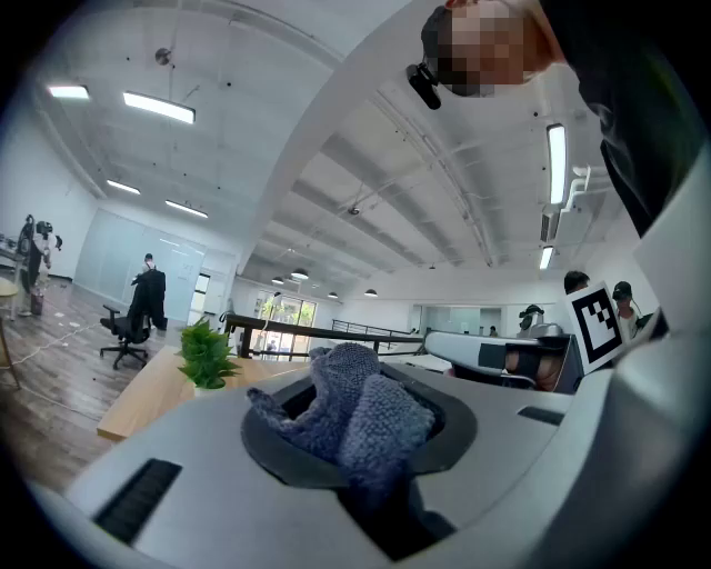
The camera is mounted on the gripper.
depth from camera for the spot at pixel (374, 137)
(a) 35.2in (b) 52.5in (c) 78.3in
(c)
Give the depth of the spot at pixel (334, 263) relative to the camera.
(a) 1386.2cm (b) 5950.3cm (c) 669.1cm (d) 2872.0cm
(c)
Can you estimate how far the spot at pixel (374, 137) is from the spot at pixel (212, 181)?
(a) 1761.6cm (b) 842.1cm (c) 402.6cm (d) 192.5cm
(c)
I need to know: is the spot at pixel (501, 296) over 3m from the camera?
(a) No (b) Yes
(b)
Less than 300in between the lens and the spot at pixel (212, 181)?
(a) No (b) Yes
(b)
